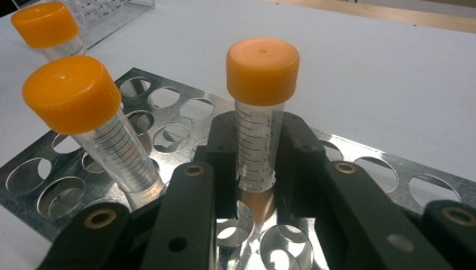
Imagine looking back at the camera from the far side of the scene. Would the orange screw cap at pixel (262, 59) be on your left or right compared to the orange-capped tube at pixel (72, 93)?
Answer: Left
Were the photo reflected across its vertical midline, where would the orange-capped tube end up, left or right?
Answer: Right
